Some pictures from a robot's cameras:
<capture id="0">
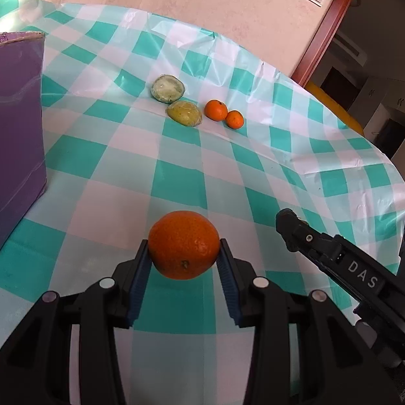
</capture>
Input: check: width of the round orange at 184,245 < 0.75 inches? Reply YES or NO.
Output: NO.
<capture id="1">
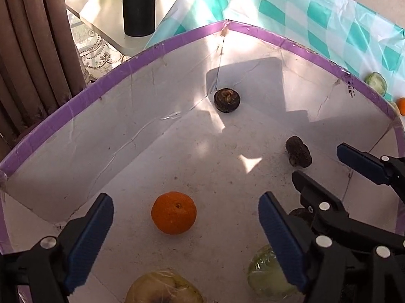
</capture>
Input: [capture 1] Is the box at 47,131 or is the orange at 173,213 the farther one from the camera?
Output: The orange.
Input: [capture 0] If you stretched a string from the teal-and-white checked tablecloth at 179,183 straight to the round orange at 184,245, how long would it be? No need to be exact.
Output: 4 inches.
